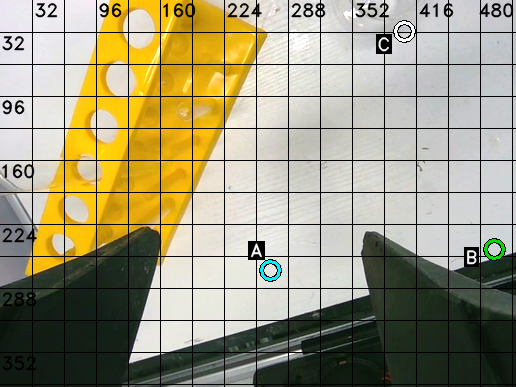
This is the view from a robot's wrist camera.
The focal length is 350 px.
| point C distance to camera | 0.269 metres |
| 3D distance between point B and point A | 0.209 metres |
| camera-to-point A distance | 0.342 metres |
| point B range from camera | 0.310 metres |
